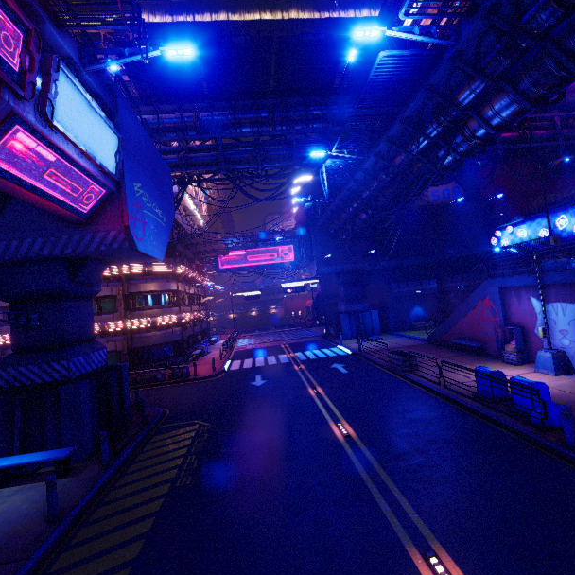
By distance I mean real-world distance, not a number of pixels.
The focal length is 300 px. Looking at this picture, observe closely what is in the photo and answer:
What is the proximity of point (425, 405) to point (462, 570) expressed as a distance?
7870 millimetres

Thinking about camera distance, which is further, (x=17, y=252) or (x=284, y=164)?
(x=284, y=164)

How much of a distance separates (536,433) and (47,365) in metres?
16.5

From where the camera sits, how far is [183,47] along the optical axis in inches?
360

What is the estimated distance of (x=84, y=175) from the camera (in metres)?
9.10

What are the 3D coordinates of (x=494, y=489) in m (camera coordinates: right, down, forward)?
(4.87, 4.74, 7.25)

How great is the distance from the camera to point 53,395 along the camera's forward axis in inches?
425

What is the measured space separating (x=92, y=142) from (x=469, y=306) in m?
21.7

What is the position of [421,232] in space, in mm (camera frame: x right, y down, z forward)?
(15345, -6387, 34794)

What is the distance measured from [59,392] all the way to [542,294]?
2080 centimetres

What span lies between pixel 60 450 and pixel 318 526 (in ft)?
28.9

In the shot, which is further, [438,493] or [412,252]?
[412,252]

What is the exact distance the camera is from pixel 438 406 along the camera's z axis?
1247cm

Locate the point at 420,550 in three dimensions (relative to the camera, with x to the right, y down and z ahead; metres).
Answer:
(2.51, 4.96, 5.81)

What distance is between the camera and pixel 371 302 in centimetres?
3386

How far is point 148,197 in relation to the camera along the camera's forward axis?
1349 cm

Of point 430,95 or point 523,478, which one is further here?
point 430,95

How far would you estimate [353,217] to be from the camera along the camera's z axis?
26.4 metres

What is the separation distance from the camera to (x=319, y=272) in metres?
32.4

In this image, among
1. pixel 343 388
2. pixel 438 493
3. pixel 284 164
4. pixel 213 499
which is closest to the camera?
pixel 438 493

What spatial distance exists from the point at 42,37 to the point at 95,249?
20.5ft

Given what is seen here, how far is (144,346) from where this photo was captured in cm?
2606

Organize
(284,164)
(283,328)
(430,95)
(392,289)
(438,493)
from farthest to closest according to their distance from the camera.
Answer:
1. (283,328)
2. (392,289)
3. (284,164)
4. (430,95)
5. (438,493)
